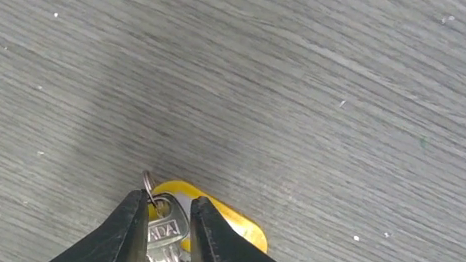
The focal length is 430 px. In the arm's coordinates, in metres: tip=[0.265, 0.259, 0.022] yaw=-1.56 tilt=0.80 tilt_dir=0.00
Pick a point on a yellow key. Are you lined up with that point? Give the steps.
Yellow key: at (179, 188)
Going straight down, the gripper lands at: (167, 202)
Offset right in the picture ≈ 0.004 m
Offset up in the picture ≈ 0.005 m
Picture right, in the arm's axes = (cos(yaw), sin(yaw)) = (cos(-1.56), sin(-1.56)) = (0.011, -1.000)
Picture up, in the arm's axes = (-sin(yaw), cos(yaw)) = (1.000, 0.011)
Move = offset right · picture right + offset up · picture up = 0.004 · (0.011, -1.000) + 0.005 · (1.000, 0.011) = (0.005, -0.004) m
New position = tip + move = (0.265, 0.259) + (0.005, -0.004) = (0.270, 0.255) m
Length of the move = √(0.005² + (-0.004)²) = 0.006 m
Lined up (within 0.02 m)? 0.006 < 0.02, so yes
